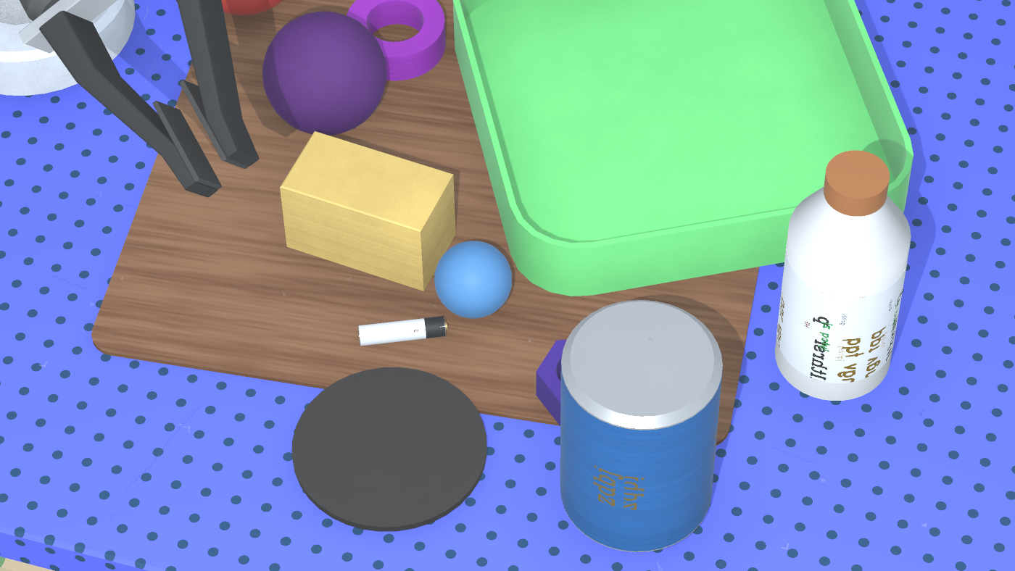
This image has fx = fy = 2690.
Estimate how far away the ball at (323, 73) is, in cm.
143.2
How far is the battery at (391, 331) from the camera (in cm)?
136.0
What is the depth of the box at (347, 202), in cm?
142.8
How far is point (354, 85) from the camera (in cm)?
142.2
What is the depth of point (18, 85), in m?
1.478
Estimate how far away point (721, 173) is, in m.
1.441
